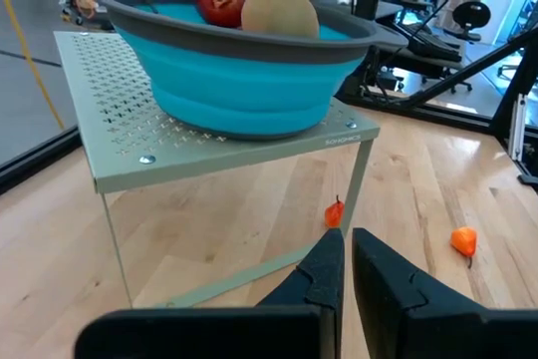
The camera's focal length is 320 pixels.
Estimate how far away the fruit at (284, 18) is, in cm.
21.8
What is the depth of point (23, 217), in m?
0.335
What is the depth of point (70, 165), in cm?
41.8
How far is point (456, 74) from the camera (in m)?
0.708
